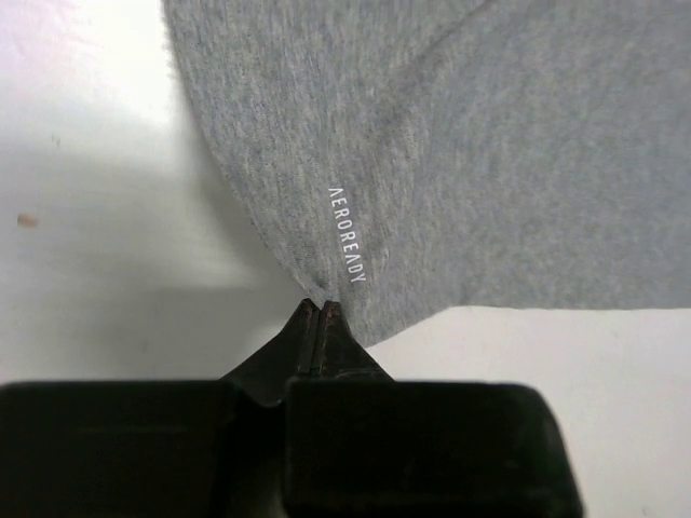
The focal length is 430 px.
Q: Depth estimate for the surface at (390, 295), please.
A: About 19.3 centimetres
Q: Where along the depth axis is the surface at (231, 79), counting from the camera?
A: About 15.2 centimetres
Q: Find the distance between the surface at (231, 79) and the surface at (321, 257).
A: About 7.3 centimetres
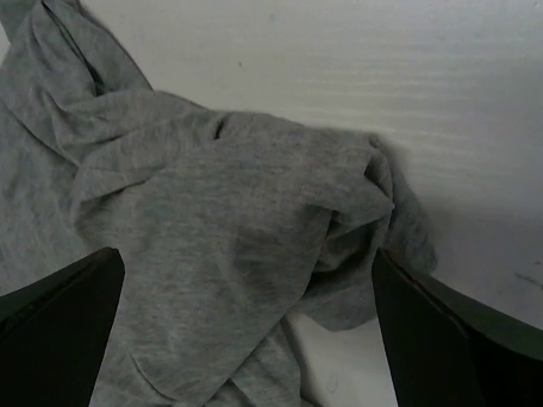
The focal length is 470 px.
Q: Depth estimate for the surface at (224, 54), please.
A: About 20.4 centimetres
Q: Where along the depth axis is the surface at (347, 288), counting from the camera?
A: About 20.0 centimetres
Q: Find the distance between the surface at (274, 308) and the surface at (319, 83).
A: About 9.7 centimetres
